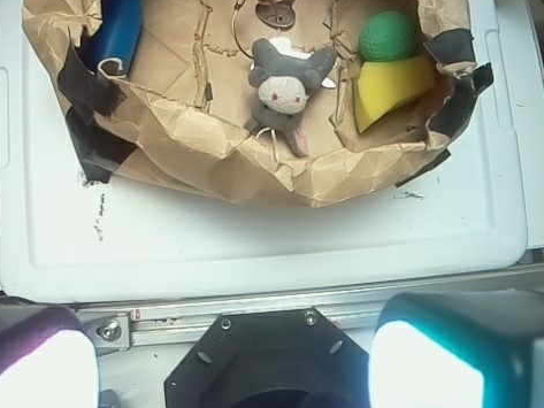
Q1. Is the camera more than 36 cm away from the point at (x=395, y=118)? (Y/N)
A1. N

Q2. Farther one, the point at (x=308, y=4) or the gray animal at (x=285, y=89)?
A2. the point at (x=308, y=4)

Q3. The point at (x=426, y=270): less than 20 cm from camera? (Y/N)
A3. N

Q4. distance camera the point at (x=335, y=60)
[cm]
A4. 26.8 cm

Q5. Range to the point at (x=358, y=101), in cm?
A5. 28.0 cm

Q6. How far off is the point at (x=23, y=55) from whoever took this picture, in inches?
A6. 10.5 in

